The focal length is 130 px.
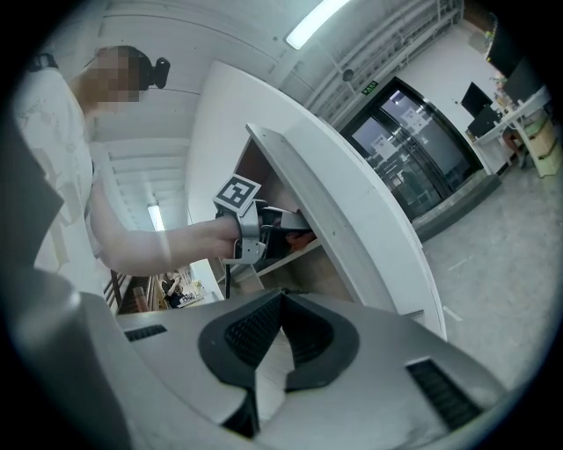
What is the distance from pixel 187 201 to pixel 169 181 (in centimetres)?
49.3

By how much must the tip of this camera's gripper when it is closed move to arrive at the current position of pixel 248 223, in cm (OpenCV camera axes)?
(-4.4, -5.1, 9.3)

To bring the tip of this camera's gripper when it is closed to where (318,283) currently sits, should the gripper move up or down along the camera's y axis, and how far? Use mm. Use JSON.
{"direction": "down", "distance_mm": 141}

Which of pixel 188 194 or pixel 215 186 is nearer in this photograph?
pixel 215 186

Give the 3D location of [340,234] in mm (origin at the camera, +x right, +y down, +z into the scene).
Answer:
(113, 23, 239)

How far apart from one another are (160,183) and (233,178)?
2.51 metres

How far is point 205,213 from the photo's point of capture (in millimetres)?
1189

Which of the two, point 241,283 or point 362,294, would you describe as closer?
point 362,294

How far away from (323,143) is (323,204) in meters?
0.17

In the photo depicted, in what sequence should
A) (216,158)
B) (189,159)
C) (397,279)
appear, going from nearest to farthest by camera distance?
(397,279), (216,158), (189,159)

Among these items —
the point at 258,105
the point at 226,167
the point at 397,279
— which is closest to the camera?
the point at 397,279

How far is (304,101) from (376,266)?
253.5 cm

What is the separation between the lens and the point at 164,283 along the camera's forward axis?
6.432 feet

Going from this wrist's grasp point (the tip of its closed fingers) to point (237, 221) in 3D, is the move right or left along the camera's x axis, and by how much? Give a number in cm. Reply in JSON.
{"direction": "left", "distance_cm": 6.5}

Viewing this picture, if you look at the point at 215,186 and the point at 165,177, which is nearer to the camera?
the point at 215,186

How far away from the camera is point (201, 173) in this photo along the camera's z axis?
1.10 m

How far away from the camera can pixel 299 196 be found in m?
0.22

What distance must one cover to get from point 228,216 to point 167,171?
7.790ft

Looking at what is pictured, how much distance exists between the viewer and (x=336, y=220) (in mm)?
259

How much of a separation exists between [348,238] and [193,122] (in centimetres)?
200.8

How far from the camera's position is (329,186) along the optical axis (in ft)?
1.04

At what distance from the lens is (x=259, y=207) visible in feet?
0.71

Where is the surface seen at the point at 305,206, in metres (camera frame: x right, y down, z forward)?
(0.040, -0.027, 0.218)

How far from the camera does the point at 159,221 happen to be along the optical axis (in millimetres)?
1929

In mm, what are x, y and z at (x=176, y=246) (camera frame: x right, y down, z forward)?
(-165, 39, 175)

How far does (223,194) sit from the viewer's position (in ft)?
0.69

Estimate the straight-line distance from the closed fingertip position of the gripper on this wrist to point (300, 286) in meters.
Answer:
0.38
